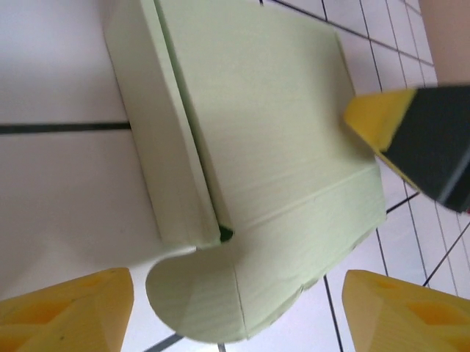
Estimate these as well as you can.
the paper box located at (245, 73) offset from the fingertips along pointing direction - 7 centimeters
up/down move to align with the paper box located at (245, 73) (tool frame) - 6 centimeters up
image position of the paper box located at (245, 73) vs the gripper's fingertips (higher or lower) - higher
